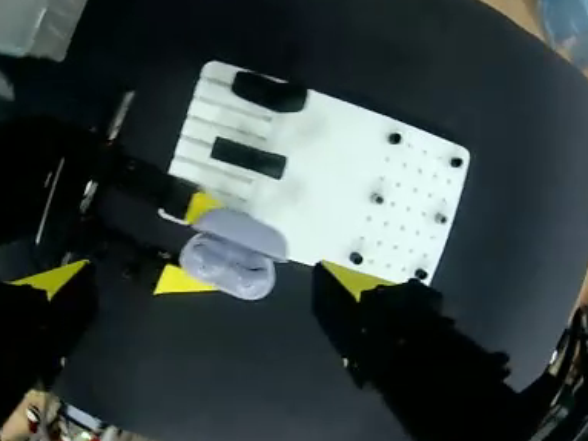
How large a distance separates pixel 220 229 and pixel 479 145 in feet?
1.024

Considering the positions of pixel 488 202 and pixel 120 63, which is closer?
pixel 120 63

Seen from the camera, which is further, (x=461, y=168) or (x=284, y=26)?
(x=461, y=168)

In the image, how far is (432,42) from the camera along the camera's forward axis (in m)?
0.298

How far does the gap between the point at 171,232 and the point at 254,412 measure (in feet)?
0.814

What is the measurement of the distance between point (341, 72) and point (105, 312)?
0.361 meters

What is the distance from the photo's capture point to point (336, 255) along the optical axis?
317mm

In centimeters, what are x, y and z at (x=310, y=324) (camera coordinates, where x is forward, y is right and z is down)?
(33.7, 2.2, 11.2)

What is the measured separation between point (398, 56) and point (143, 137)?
0.277 m

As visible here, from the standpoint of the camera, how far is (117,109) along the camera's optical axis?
154mm

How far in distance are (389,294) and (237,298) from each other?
0.835 ft

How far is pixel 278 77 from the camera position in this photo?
290mm

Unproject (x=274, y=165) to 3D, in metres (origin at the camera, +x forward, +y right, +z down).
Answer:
(0.267, -0.016, -0.046)

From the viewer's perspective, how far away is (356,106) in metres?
0.296

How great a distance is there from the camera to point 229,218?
0.153 m

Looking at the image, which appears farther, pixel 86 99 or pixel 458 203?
pixel 458 203

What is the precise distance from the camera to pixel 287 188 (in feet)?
0.991

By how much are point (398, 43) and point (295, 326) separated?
1.026 ft

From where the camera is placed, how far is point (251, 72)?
25.9 cm

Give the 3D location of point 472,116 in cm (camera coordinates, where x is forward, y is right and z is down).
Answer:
(31.5, 20.8, -10.1)

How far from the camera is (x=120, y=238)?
0.559 ft
